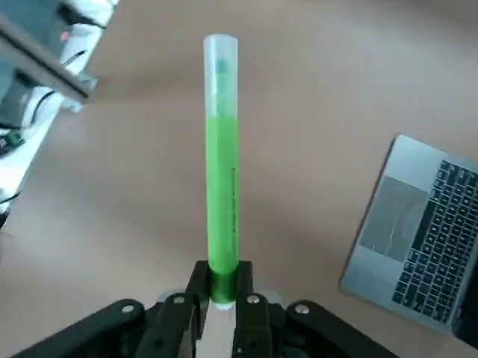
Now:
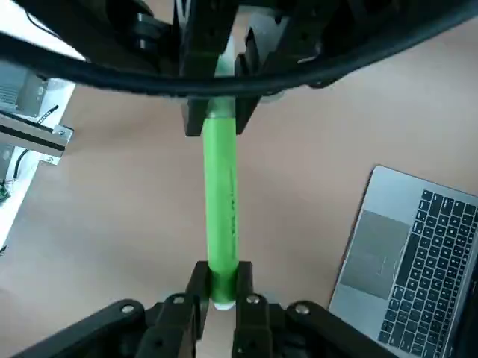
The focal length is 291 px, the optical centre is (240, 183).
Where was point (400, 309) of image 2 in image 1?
[414, 271]
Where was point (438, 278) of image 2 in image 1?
[451, 244]
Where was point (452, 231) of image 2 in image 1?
[466, 201]
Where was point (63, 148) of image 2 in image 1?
[86, 96]
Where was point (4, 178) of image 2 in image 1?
[19, 123]
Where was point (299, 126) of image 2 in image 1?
[327, 91]
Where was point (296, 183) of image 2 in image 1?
[321, 146]
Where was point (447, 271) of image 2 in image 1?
[459, 238]
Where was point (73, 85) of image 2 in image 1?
[99, 33]
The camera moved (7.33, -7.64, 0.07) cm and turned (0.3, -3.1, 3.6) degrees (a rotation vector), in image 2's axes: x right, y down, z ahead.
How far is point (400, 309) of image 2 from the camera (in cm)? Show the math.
Same point in image 1: (414, 271)
Lens distortion: small
Without the rotation = (414, 271) rotated by (-0.3, 3.1, -3.6) degrees = (442, 264)
Disparity in y = 264 - 309 = -45 px
Pixels from centre = 264 - 183 = 81 px
Depth = (focal length * move down - pixels from centre * move ahead) / disparity = (291 * (-7.64) - 81 * 0.07) / (-45) = (-2223.24 - 5.67) / (-45) = -2228.91 / (-45) = 49.5 cm
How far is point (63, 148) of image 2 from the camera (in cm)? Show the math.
Same point in image 1: (86, 96)
Lens distortion: small
Without the rotation = (86, 96) rotated by (-0.3, 3.1, -3.6) degrees = (101, 109)
Disparity in y = 109 - 148 = -39 px
Pixels from centre = 109 - 183 = -74 px
Depth = (focal length * move down - pixels from centre * move ahead) / disparity = (291 * (-7.64) - (-74) * 0.07) / (-39) = (-2223.24 - (-5.18)) / (-39) = -2218.06 / (-39) = 56.9 cm
